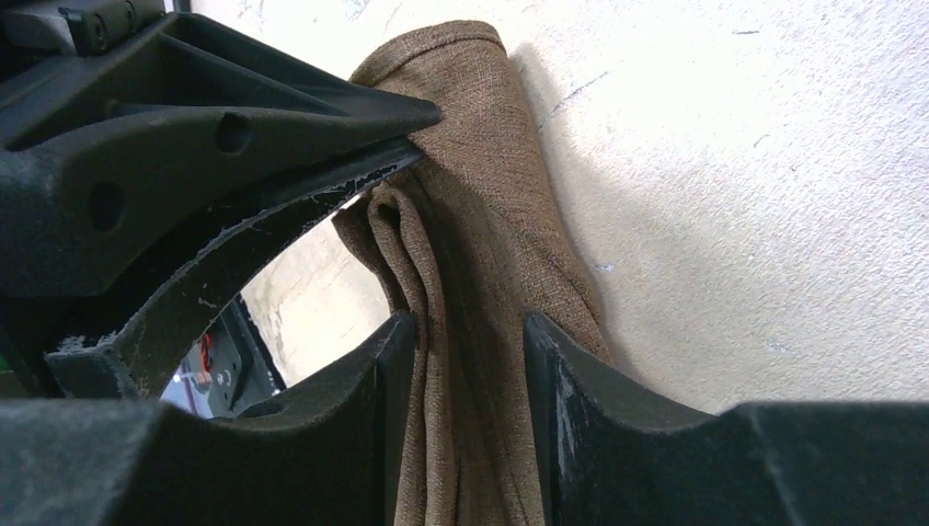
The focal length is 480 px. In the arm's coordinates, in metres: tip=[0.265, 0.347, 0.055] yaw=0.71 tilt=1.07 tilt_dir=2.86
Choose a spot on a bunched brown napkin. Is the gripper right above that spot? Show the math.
Bunched brown napkin: at (482, 143)
Spot straight below the gripper: (468, 319)
Error right in the image ≈ -0.003 m
Error up in the image ≈ 0.057 m
Image right, in the arm's axes = (cos(yaw), sin(yaw)) = (cos(0.71), sin(0.71)) = (0.758, 0.652)
Image up, in the arm's axes = (-sin(yaw), cos(yaw)) = (-0.652, 0.758)
Move = error right * image right + error up * image up = -0.003 * (0.758, 0.652) + 0.057 * (-0.652, 0.758) = (-0.039, 0.041) m
Goal = tip + move = (0.265, 0.347) + (-0.039, 0.041) = (0.226, 0.388) m
Distance to move = sqrt((-0.039)^2 + 0.041^2) = 0.057 m
Lined up (within 0.02 m)? 0.057 >= 0.02, so no
